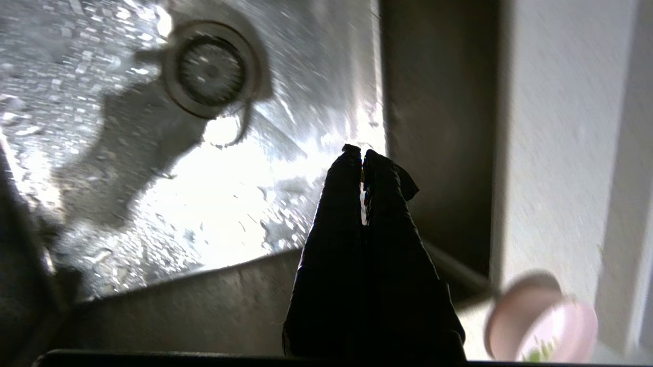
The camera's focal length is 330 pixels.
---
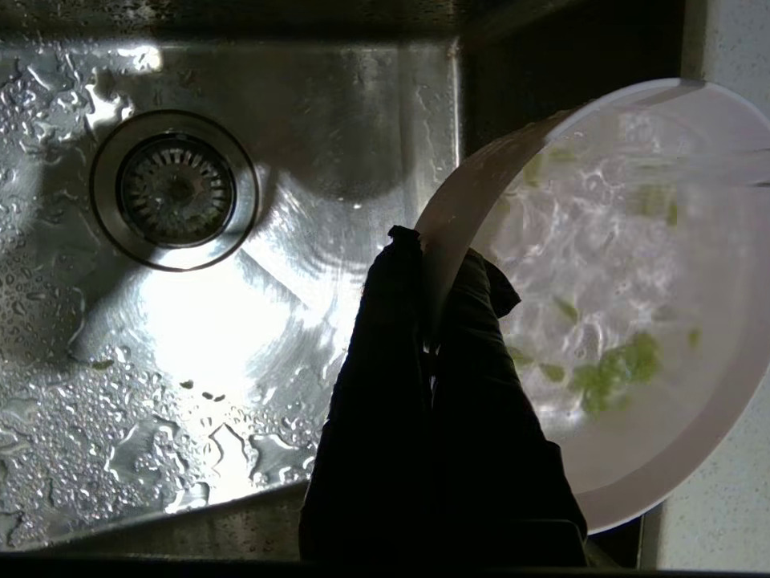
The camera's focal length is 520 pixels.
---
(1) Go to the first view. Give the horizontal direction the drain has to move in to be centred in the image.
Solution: Right.
